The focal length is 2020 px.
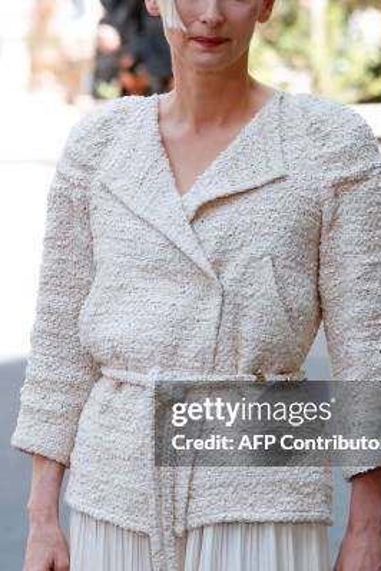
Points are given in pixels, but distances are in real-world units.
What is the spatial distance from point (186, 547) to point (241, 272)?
378mm

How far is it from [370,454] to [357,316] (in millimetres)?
191

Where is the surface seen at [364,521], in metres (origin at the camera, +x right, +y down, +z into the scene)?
(0.24, 0.33, 2.81)

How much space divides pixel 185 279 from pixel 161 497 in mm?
296

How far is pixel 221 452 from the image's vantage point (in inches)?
108

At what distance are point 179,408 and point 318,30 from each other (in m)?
14.7

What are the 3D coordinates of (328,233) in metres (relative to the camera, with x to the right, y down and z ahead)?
(0.19, -0.07, 2.78)

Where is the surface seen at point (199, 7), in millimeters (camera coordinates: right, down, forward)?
(13, -377, 2739)

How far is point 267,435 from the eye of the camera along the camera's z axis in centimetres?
277

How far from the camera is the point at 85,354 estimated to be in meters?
2.93

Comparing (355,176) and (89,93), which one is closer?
(355,176)

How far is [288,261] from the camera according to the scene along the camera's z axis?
9.02ft

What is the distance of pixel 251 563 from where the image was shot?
2710 mm

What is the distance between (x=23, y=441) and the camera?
2931 mm

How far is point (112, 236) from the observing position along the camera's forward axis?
282 cm

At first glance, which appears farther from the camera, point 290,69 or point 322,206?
point 290,69

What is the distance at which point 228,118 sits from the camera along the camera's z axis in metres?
2.83

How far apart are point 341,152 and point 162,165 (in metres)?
0.25

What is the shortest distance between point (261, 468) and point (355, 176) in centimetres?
42

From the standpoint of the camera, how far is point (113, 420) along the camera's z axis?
2.80m

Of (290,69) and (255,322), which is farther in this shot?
(290,69)
